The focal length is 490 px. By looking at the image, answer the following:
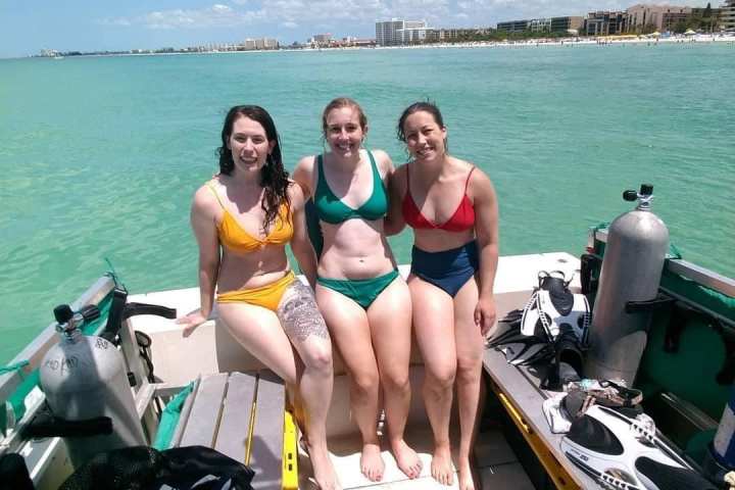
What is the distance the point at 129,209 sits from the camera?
9.47 m

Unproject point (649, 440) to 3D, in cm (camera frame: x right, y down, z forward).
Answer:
(103, 71, 179)

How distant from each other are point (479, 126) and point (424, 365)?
1422 cm

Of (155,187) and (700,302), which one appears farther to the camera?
(155,187)

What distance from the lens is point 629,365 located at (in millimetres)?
2223

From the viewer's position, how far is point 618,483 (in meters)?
1.65

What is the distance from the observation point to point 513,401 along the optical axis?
2115 millimetres

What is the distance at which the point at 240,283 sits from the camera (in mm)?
2326

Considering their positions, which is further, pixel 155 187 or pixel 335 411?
pixel 155 187

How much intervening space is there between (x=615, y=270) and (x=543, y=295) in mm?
431

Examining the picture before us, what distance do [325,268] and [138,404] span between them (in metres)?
1.05

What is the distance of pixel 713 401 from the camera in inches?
79.9

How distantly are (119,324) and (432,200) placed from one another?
151 cm

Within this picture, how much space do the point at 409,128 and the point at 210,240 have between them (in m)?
1.06

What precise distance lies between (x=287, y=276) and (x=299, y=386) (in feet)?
1.78

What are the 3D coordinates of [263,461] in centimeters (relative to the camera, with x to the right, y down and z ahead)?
(-39, 81, 184)

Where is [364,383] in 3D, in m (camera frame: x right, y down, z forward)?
(-0.01, 0.62, 2.19)

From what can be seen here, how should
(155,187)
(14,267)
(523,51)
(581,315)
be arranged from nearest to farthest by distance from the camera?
(581,315) < (14,267) < (155,187) < (523,51)

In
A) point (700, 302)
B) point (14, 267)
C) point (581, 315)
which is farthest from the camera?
point (14, 267)

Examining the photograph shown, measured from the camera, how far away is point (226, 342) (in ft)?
7.94

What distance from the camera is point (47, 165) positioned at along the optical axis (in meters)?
12.4

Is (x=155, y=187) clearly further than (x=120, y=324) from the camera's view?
Yes

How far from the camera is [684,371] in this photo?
213cm
